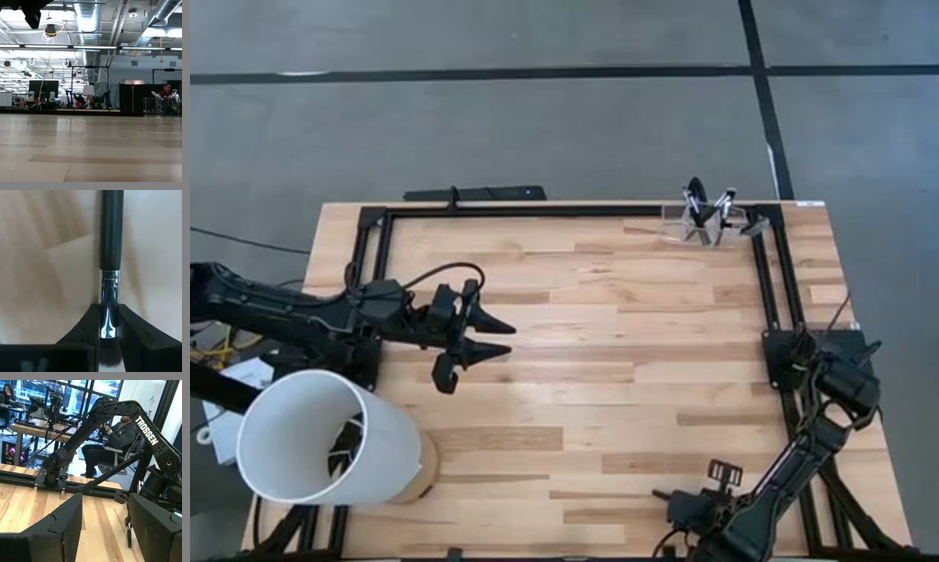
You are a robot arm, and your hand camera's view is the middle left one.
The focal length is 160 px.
* **camera-to-point at (98, 203) distance:** 9.0 cm
* **3D distance between the bristles at (107, 359) and the dark handle at (112, 225):** 8.2 cm
* **the dark handle at (112, 225) camera distance:** 8.8 cm
* **the bristles at (107, 359) depth:** 10.4 cm
* **true distance the point at (153, 249) to the point at (89, 229):** 4.2 cm
* **real distance the point at (142, 276) to the point at (77, 332):** 6.1 cm
* **distance camera to the point at (142, 276):** 10.7 cm
* **camera depth of the point at (100, 250):** 9.7 cm
